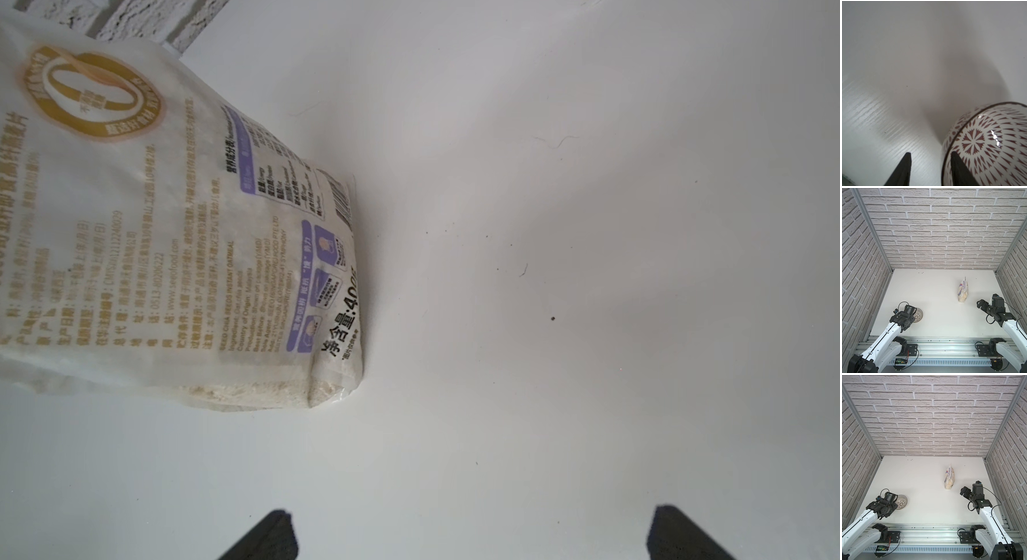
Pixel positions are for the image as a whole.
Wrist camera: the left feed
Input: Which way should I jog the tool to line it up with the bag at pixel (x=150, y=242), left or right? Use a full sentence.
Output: Relative to the end effector, the bag at pixel (x=150, y=242) falls on the left.
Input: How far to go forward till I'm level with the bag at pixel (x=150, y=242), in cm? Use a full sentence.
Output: Along the gripper's pointing direction, the bag at pixel (x=150, y=242) lies ahead of the fingertips by 9.2 cm.
